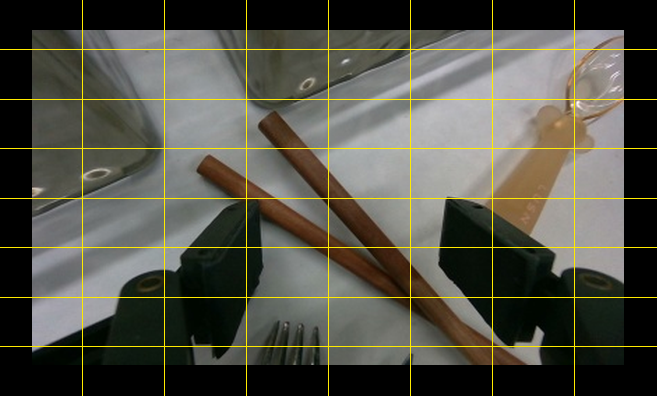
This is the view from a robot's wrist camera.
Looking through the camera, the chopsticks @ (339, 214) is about 108 millimeters away.
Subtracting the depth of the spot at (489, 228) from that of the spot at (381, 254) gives 33 millimeters.
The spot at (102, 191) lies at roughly 100 millimeters from the camera.
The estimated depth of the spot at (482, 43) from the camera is 144 millimeters.
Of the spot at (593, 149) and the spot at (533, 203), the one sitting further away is the spot at (593, 149).
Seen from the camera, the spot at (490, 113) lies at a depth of 137 millimeters.
